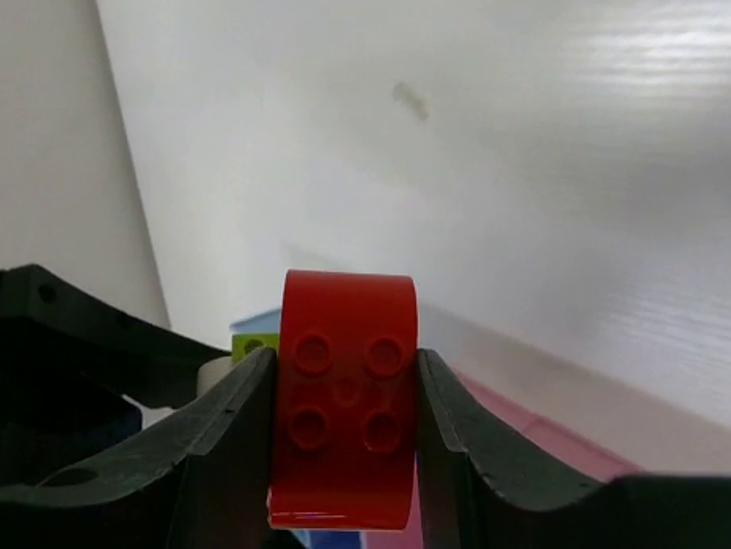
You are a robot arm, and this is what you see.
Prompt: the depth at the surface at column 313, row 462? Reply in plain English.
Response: The camera sees the surface at column 313, row 462 at a depth of 5.2 inches.

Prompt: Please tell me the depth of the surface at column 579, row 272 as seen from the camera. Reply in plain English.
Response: The range from the camera to the surface at column 579, row 272 is 11.3 inches.

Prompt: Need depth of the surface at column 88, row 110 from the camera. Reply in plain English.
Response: The camera is separated from the surface at column 88, row 110 by 29.9 inches.

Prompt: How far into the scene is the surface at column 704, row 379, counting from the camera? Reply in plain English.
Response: The picture puts the surface at column 704, row 379 at a depth of 9.9 inches.

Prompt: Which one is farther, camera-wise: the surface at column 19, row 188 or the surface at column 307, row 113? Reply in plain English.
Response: Of the surface at column 19, row 188 and the surface at column 307, row 113, the one sitting further away is the surface at column 19, row 188.

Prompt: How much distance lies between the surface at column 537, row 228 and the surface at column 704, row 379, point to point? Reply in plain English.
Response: The Euclidean distance from the surface at column 537, row 228 to the surface at column 704, row 379 measures 3.9 inches.

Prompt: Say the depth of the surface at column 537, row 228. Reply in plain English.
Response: Seen from the camera, the surface at column 537, row 228 lies at a depth of 11.8 inches.

